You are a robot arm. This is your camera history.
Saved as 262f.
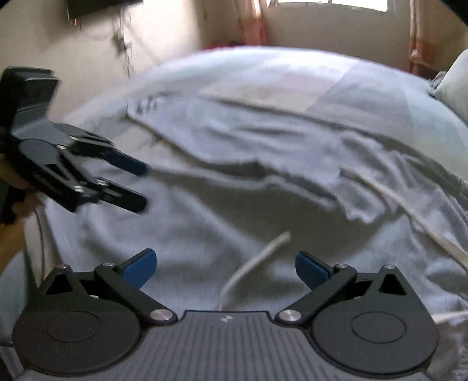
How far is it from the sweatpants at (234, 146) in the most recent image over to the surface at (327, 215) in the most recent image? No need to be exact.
around 19 cm
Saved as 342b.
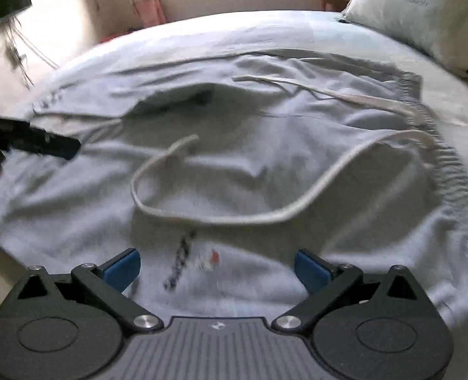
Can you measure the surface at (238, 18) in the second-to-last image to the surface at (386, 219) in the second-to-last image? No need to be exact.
around 277 cm
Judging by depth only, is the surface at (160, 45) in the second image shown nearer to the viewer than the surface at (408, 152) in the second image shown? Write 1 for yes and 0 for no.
0
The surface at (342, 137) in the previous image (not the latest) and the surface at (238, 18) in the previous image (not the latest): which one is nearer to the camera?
the surface at (342, 137) in the previous image (not the latest)
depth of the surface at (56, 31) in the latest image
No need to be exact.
around 138 cm
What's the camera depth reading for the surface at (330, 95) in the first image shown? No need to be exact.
around 45 cm
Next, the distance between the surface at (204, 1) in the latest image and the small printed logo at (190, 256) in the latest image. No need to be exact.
around 261 cm
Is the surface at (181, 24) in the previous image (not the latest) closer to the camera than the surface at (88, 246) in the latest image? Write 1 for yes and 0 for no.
0
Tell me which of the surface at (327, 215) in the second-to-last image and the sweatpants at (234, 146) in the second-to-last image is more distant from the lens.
the sweatpants at (234, 146) in the second-to-last image
